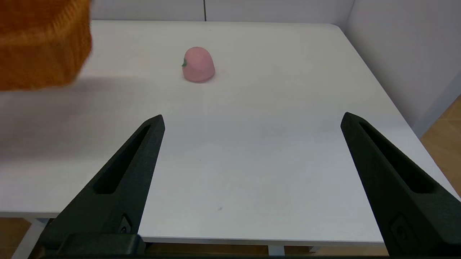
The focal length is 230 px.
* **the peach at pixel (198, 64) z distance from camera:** 17.2 in
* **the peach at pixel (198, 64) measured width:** 2.4 in
